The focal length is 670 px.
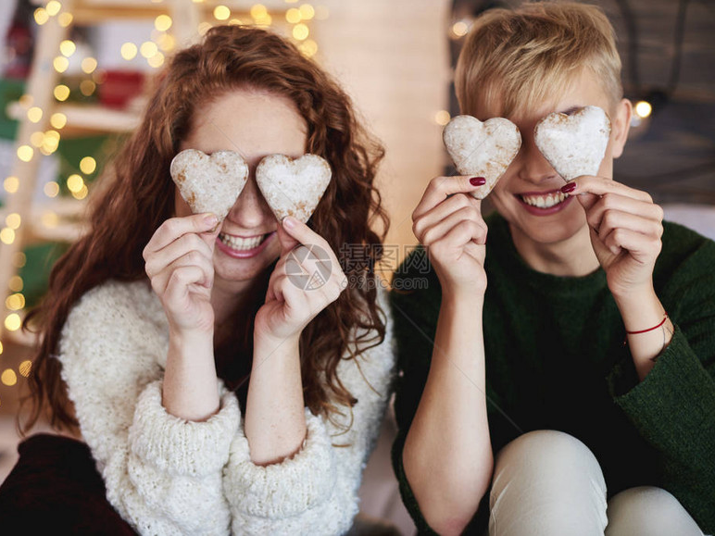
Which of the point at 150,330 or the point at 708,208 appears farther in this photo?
the point at 708,208

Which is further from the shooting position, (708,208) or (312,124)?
(708,208)

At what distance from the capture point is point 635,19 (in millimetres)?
2008

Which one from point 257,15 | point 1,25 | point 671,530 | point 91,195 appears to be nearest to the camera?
point 671,530

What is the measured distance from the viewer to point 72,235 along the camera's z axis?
80.2 inches

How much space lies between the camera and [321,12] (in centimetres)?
252

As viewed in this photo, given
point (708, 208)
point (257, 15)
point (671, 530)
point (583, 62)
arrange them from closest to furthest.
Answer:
point (671, 530) < point (583, 62) < point (708, 208) < point (257, 15)

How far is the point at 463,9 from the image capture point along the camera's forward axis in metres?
2.15

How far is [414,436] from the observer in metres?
1.02

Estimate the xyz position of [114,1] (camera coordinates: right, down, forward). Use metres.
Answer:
(-0.76, -0.84, 2.09)

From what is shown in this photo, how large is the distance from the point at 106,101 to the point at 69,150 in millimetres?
966

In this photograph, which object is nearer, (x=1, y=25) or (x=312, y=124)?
(x=312, y=124)

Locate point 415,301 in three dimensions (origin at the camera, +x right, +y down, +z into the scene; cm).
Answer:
(10, 6, 113)

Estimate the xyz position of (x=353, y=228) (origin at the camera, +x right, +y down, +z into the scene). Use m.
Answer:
(-0.01, -0.07, 1.15)

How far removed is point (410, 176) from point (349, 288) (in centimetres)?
147

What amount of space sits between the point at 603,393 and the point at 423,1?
1839 millimetres

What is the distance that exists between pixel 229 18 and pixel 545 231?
145 centimetres

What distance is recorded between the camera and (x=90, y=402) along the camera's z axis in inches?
40.7

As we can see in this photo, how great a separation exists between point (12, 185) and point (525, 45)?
1.73 metres

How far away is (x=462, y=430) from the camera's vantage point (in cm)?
96

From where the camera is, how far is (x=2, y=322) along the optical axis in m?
2.13

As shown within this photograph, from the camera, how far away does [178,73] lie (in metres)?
1.06

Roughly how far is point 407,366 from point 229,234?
0.37 meters
